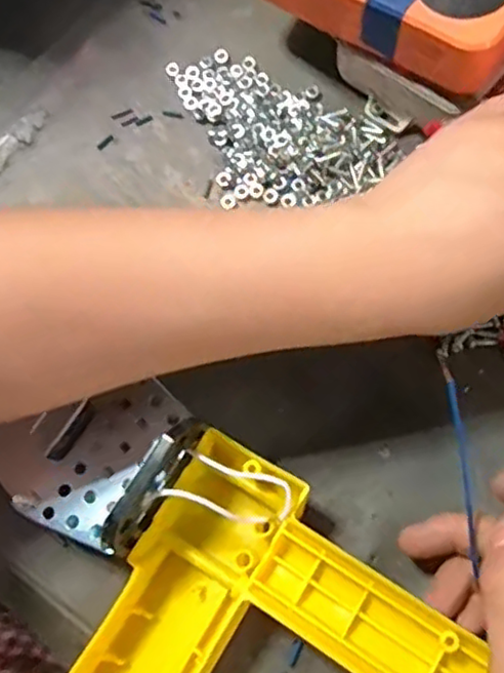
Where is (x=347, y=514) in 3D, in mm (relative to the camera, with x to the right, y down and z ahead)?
(41, 76, 281)

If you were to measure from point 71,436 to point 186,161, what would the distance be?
0.147 metres

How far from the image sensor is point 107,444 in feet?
0.892

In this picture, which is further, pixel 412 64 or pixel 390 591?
pixel 412 64

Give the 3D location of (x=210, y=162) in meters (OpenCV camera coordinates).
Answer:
(-0.020, -0.087, 0.336)

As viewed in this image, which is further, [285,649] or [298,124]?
[298,124]

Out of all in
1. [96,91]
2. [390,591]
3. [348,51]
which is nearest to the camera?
[390,591]

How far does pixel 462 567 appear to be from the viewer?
246mm

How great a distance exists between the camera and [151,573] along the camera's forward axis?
0.912 feet

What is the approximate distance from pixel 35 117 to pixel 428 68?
0.198 meters

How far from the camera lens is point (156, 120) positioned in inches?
13.62

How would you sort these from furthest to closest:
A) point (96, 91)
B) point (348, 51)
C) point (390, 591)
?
point (96, 91), point (348, 51), point (390, 591)

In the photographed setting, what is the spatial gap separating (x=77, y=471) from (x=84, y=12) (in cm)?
24.2

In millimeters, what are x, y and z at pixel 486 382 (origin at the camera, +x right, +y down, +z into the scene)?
(105, 20, 287)

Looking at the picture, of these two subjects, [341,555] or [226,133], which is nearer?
[341,555]

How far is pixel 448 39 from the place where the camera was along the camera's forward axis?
0.877 ft

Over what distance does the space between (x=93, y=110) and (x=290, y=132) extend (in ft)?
0.338

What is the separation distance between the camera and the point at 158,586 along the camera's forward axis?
282 mm

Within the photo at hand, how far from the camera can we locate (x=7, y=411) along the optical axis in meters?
0.238

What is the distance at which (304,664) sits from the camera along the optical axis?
26.8 centimetres

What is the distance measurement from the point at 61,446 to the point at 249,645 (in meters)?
0.110

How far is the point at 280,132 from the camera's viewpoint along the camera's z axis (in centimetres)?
32.7

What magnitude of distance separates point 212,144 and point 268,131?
30 mm
